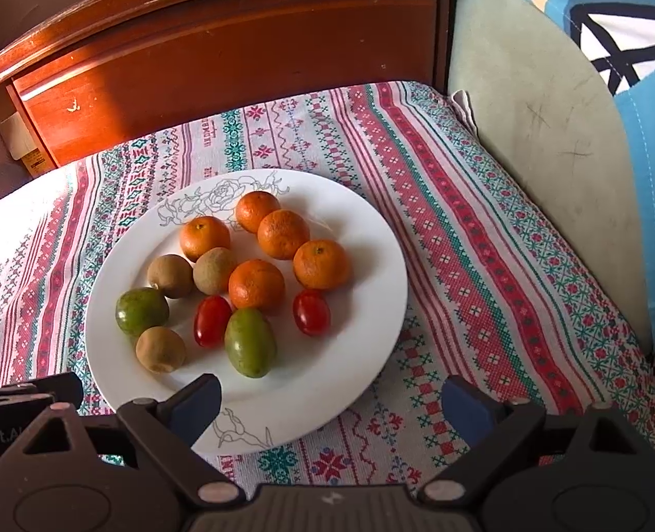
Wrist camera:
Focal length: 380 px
1. nearer the camera? the surface at (640, 195) or the surface at (460, 81)
Reply in plain English.
When the surface at (640, 195) and the surface at (460, 81) are compared by distance to the camera, the closer is the surface at (640, 195).
2. Give the 3D distance separating the surface at (460, 81) and the surface at (278, 73). Reply in plain English.
A straight line from the surface at (460, 81) to the surface at (278, 73) would be 18.4cm long.
3. How far does the surface at (410, 468) sit from the surface at (288, 459)? Reply in plain English.
The real-world distance between the surface at (288, 459) and the surface at (410, 468) is approximately 6.1cm.
4. Which sits in front relative to the camera, the surface at (410, 468) or the surface at (278, 73)? Reply in plain English.
Weighing the surface at (410, 468) against the surface at (278, 73) for camera distance, the nearer is the surface at (410, 468).
5. what depth is the surface at (589, 315) at
Reply in plain English.
Relative to the camera, the surface at (589, 315) sits at a depth of 18.9cm.
